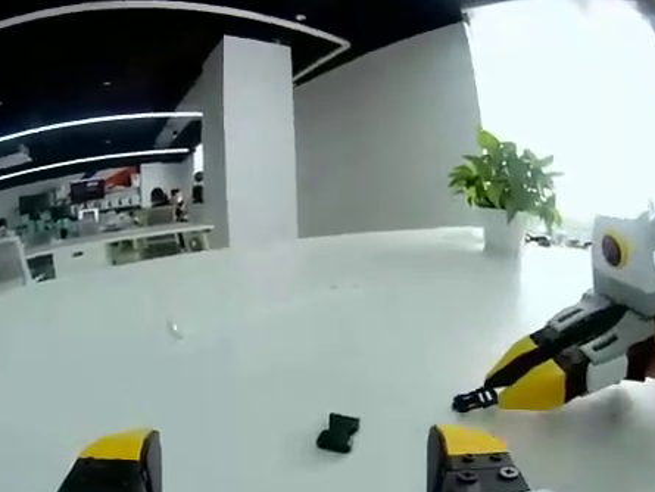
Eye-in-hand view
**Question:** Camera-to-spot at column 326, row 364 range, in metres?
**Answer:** 0.25

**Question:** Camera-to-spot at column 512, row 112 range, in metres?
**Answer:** 1.91

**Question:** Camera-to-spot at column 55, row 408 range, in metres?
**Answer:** 0.14

